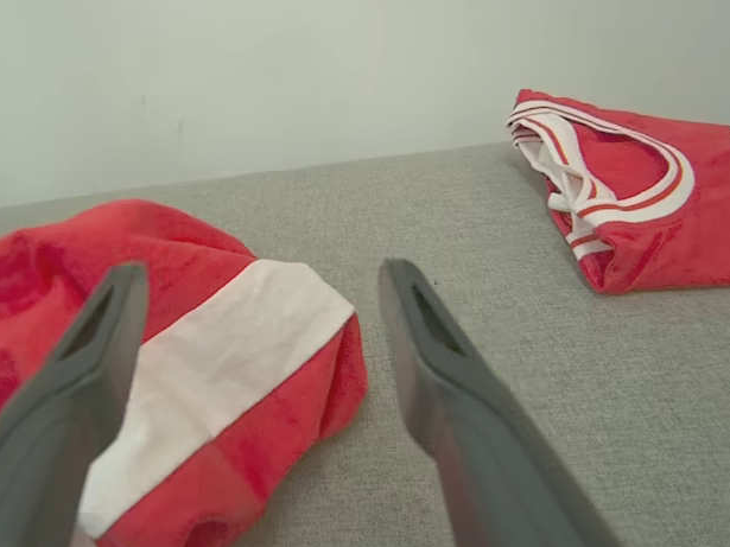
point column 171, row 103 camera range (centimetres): 61
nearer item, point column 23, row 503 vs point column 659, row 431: point column 23, row 503
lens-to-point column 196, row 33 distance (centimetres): 58
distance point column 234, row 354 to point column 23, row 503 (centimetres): 13
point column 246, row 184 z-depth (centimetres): 44
